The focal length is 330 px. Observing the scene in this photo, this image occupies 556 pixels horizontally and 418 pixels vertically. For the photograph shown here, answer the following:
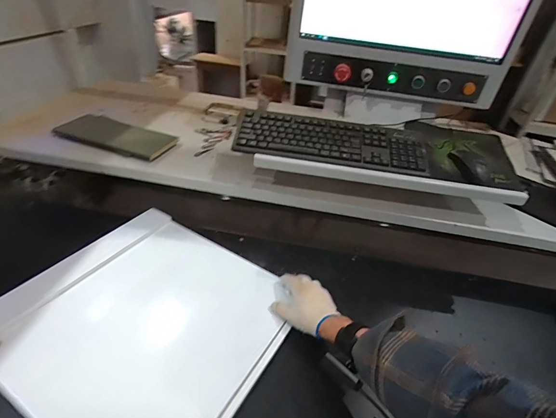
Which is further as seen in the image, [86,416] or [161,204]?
[161,204]

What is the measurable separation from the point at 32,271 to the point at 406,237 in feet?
3.482

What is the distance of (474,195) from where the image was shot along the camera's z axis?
2.438 ft

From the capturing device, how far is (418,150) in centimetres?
76.8

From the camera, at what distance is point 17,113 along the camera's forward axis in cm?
101.8

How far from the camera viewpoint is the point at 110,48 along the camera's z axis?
1.415 metres

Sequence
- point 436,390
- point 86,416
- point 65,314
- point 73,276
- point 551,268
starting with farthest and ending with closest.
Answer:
1. point 551,268
2. point 73,276
3. point 65,314
4. point 86,416
5. point 436,390

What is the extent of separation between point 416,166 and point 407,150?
0.162 feet

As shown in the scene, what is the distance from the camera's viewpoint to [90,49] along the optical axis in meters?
1.324

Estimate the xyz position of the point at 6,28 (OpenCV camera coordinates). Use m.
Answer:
(-0.818, -0.545, 0.993)

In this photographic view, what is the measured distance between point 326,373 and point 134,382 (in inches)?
13.27

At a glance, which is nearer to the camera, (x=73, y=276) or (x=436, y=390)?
(x=436, y=390)

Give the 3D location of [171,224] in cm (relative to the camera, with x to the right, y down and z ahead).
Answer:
(-28.0, 4.0, 86.5)

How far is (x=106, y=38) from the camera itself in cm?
137.0

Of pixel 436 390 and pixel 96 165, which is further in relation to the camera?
pixel 96 165

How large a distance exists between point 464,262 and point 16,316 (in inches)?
49.74

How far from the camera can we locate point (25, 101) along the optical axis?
103.4 centimetres

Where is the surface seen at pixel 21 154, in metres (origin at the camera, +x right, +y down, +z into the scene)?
(-0.669, -0.143, 0.858)

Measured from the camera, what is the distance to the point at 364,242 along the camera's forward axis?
1.168 meters

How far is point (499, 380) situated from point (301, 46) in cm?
76.3

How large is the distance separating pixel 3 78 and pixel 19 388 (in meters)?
0.892

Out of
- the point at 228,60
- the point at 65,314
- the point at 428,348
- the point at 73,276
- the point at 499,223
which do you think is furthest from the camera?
the point at 228,60

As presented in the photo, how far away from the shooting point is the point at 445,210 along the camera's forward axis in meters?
0.824
